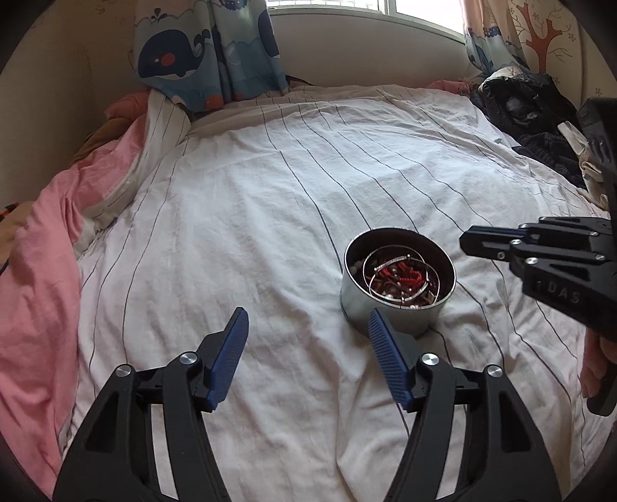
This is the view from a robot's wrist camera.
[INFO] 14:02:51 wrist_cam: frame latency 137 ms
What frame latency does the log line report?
The log line reports a frame latency of 137 ms.
Let me know the depth of the surface at x=496, y=216.
around 256 mm
How far apart are the metal tin seen at x=412, y=318 and the surface at x=172, y=317 in real space, point to point?
around 200 mm
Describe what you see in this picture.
A gripper with blue-padded fingers is over a bed with a striped white sheet, where a round container holds bangles and other small items, while another black gripper reaches in from the right.
Of the two, the surface at x=259, y=454 and the metal tin seen at x=412, y=318, which is closest to the camera?
the surface at x=259, y=454
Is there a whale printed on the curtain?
Yes, there is.
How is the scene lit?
Daylight comes in through the window at the back, leaving the foreground somewhat dimmer.
does the camera sit more than 200 mm from the bed sheet seen at x=269, y=216
(yes/no)
yes
